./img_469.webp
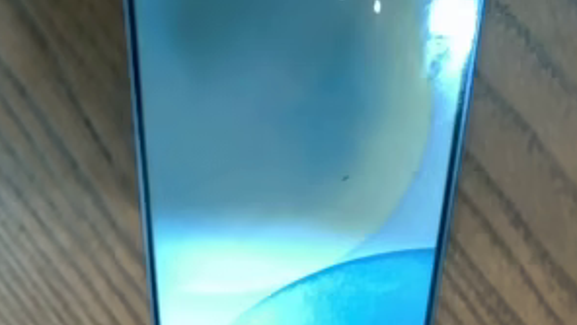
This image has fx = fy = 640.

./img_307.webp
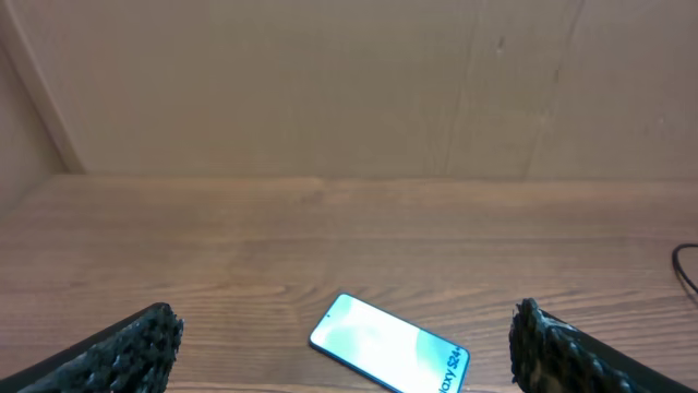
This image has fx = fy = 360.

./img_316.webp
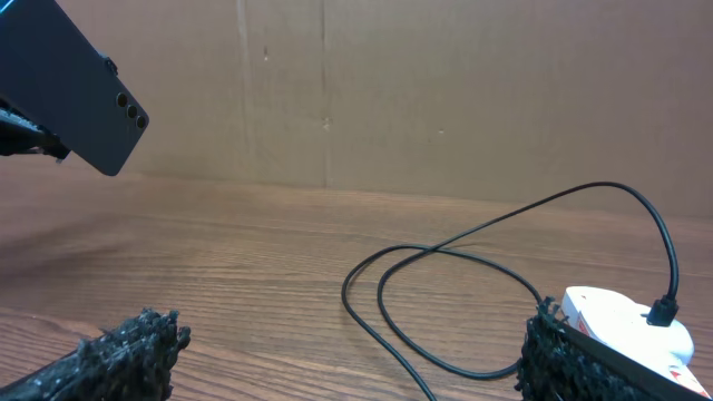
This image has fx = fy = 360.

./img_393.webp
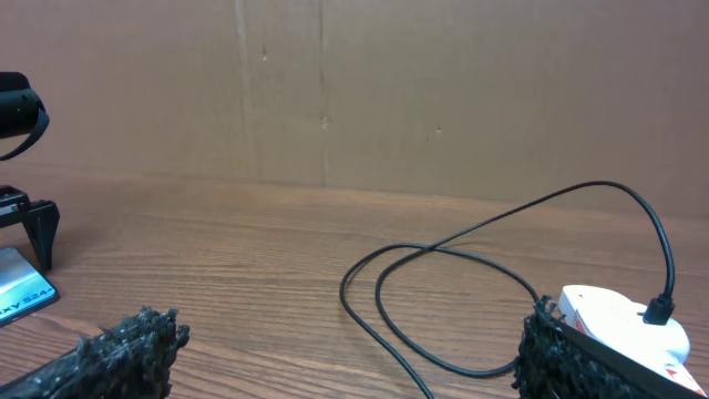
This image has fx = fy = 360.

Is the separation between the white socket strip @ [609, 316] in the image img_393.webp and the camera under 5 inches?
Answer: No.
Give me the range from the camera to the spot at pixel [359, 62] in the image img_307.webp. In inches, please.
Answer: 21.0 inches.
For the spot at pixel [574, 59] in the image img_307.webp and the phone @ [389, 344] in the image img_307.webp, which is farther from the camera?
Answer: The spot at pixel [574, 59] in the image img_307.webp.
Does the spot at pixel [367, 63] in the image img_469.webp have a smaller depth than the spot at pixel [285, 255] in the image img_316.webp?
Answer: Yes.
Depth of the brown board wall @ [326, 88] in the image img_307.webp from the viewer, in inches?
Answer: 21.9 inches.
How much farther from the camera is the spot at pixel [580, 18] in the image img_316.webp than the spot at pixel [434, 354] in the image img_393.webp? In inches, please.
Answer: 6.6 inches.
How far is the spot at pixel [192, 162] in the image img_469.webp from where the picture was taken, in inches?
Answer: 5.9 inches.
